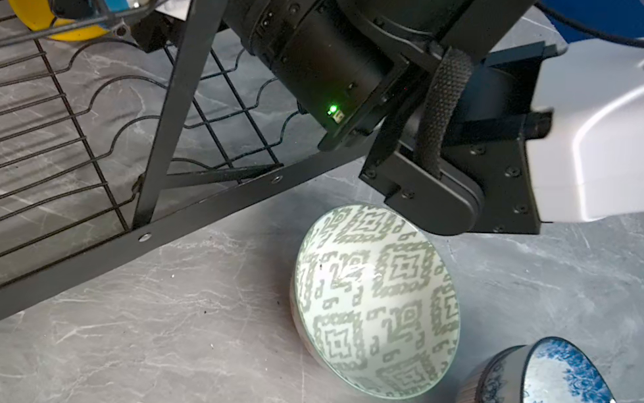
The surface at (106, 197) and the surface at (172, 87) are 18.0 cm apart.
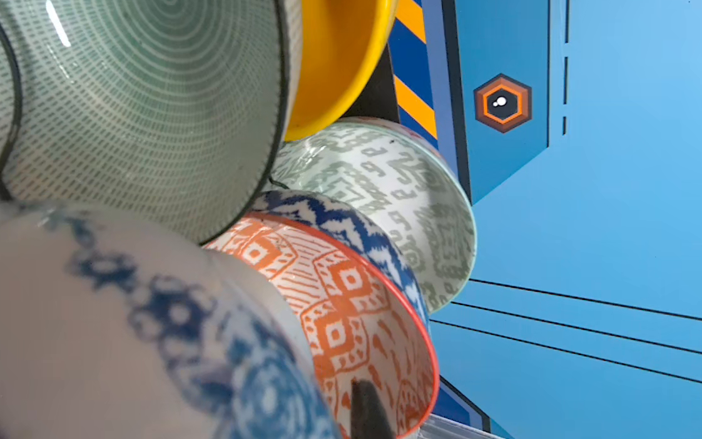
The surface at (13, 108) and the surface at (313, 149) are 14.9 cm apart.
